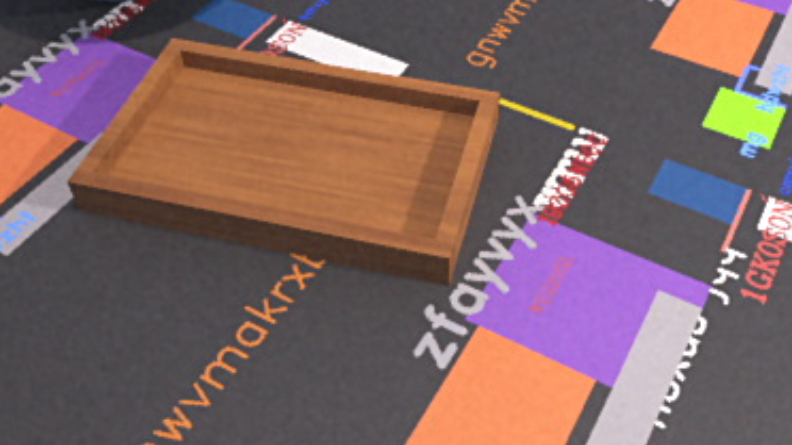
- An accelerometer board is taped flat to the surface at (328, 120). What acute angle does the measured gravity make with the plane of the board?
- 90°
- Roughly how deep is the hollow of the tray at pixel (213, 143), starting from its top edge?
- 8 mm
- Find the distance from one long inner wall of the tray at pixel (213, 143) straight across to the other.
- 63 mm
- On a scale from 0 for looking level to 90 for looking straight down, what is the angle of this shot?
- 50°
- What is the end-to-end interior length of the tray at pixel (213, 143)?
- 112 mm
